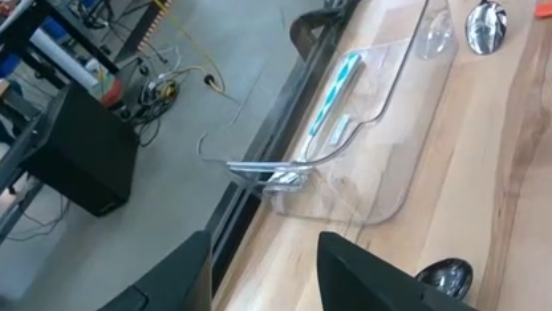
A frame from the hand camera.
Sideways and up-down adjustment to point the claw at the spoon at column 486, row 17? 9.3 inches to the right and 2.2 inches up.
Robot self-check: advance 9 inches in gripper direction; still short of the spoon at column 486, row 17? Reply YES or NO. YES
